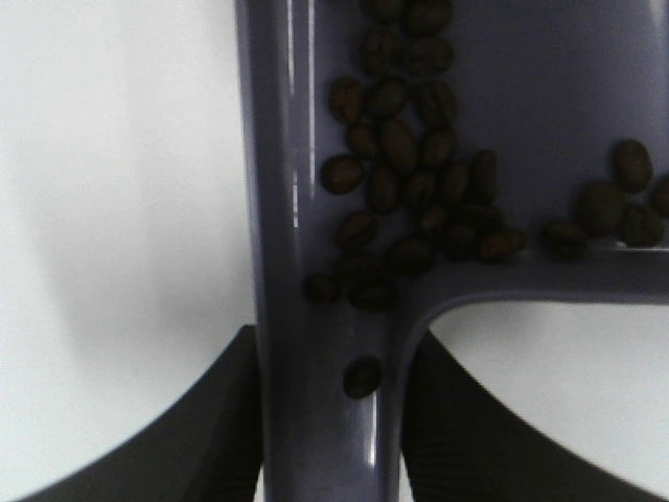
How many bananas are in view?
None
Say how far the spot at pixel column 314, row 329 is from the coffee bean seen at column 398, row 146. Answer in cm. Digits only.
5.2
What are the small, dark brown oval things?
Coffee beans
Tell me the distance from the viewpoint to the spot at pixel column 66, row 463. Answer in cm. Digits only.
15.7
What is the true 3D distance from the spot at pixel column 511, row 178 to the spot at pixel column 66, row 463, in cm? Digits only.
15.3
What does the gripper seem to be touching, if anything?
The dark grey tray
